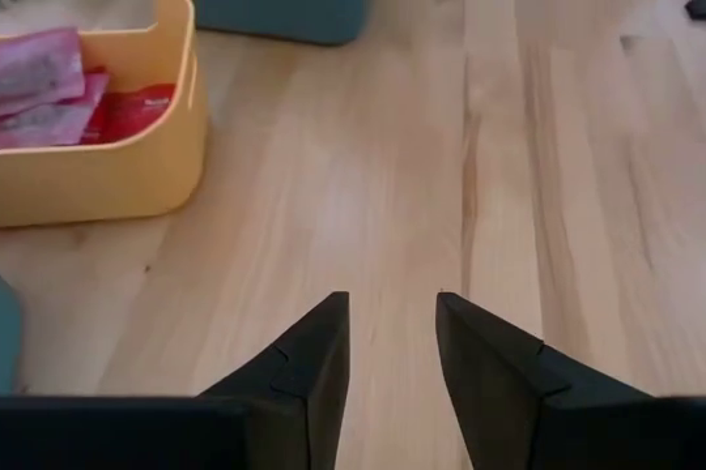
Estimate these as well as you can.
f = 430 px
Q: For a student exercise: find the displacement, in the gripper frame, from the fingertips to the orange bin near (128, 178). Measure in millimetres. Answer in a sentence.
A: To touch the orange bin, the robot must shift its gripper 135 mm left, 9 mm up and 127 mm forward.
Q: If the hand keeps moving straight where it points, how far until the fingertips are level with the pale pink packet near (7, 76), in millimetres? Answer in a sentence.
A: Along the tool axis, the pale pink packet near (7, 76) sits beyond the tool tip by 202 mm.
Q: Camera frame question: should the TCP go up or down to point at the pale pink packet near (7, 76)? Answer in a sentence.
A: In the wrist camera image, pointing straight at the pale pink packet near (7, 76) requires the gripper to move up.
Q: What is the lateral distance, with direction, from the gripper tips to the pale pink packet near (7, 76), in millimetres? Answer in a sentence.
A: The lateral shift required before the jaws line up with the pale pink packet near (7, 76) is 247 mm left.
